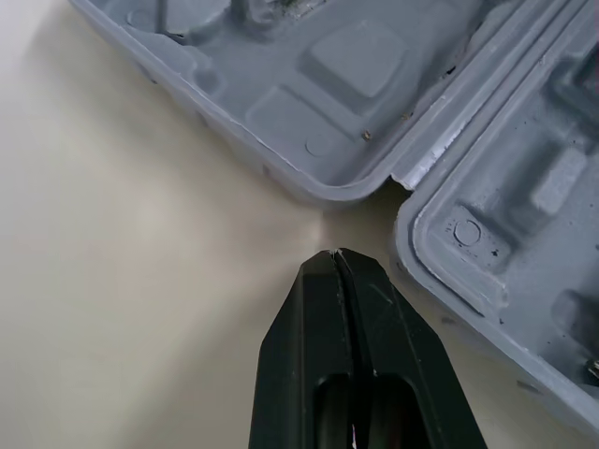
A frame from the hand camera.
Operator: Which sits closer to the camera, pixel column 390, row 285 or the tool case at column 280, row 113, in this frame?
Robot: Pixel column 390, row 285 is the nearer one.
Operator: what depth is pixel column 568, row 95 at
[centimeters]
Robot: It's about 11.3 centimeters away.
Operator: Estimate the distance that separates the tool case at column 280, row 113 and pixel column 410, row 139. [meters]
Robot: They're about 0.041 meters apart.
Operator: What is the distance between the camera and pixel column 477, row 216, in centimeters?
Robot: Looks like 10.0 centimeters.
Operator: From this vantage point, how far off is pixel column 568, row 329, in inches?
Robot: Close to 3.7 inches.
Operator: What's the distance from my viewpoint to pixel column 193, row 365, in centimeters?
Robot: 9.3 centimeters or so.
